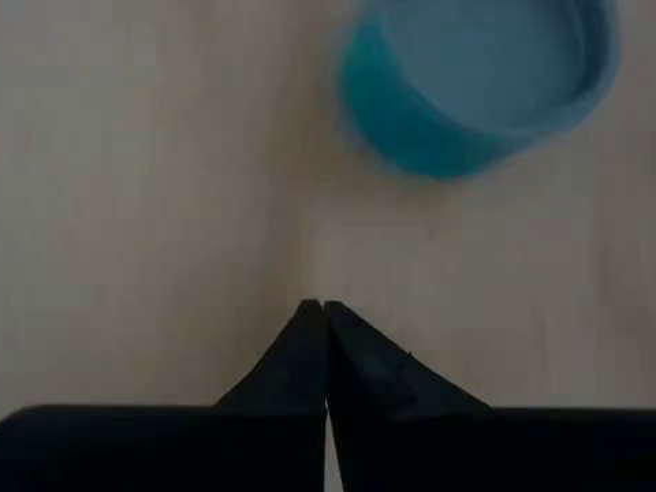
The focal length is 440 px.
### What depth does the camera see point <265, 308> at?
Approx. 12.0 cm.

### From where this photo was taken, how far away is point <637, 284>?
Approx. 15.4 cm.

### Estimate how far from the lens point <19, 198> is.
Approx. 10.7 cm.

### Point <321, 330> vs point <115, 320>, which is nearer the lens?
Point <321, 330>.

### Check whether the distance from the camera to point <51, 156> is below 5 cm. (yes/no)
No.

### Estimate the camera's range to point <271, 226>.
Approx. 12.4 cm.

